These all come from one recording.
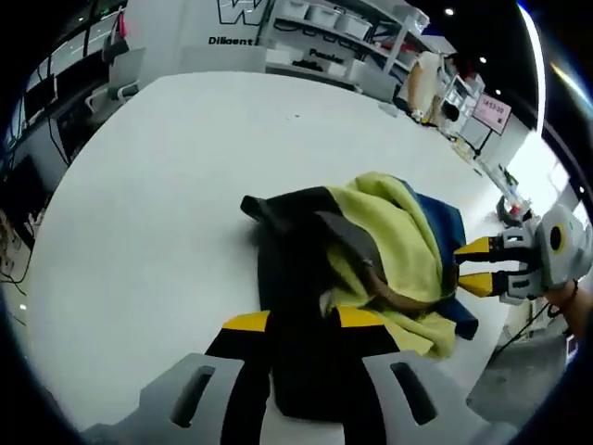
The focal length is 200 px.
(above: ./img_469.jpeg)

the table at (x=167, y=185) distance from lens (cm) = 19
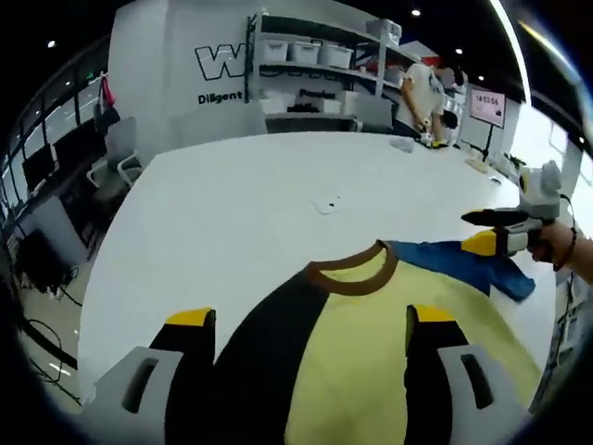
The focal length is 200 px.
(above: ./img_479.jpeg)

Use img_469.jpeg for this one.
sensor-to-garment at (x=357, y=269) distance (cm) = 13
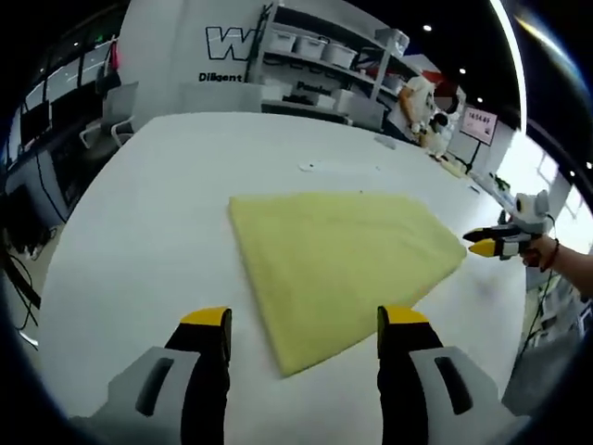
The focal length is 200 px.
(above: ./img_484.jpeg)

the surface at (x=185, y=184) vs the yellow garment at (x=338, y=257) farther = surface at (x=185, y=184)
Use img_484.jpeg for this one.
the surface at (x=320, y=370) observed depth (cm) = 12
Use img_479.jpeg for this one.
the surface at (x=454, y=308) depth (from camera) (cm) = 19
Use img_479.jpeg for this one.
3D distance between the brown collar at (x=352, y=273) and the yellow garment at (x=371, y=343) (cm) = 9
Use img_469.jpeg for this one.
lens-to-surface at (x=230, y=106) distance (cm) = 36
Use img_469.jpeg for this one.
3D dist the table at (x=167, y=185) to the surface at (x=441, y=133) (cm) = 181
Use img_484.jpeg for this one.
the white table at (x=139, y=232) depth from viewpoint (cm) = 18
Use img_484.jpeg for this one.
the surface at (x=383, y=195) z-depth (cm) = 38
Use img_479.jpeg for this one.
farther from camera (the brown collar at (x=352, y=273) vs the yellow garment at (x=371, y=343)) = brown collar
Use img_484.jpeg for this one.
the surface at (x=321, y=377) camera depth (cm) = 12
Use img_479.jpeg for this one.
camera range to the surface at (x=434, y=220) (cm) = 36
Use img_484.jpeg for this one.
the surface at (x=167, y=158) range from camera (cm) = 32
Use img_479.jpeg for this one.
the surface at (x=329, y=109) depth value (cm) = 200
